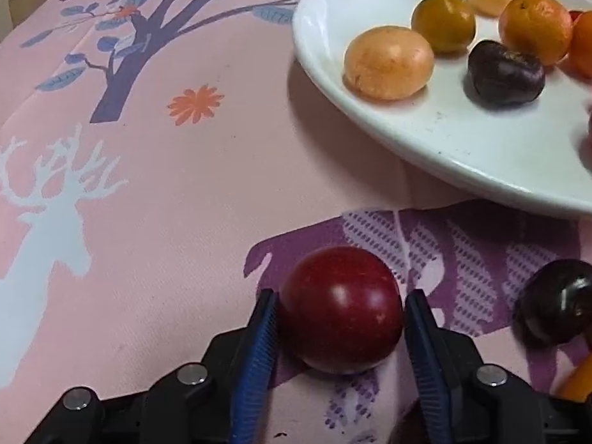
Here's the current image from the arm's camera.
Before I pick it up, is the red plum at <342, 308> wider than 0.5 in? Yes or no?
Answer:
Yes
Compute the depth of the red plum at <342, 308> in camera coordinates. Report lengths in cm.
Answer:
That's 10.0 cm.
